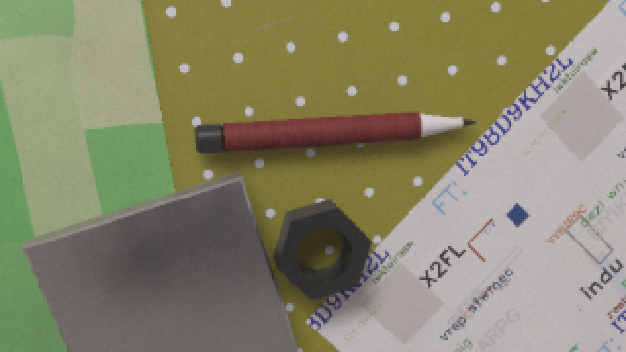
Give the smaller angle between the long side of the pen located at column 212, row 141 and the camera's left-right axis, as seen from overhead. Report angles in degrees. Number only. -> 3
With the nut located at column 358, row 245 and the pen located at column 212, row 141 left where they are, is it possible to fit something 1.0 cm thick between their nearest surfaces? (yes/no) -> yes
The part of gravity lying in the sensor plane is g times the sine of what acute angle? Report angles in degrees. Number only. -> 12
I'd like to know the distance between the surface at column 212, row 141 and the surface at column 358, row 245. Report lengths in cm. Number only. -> 5.3
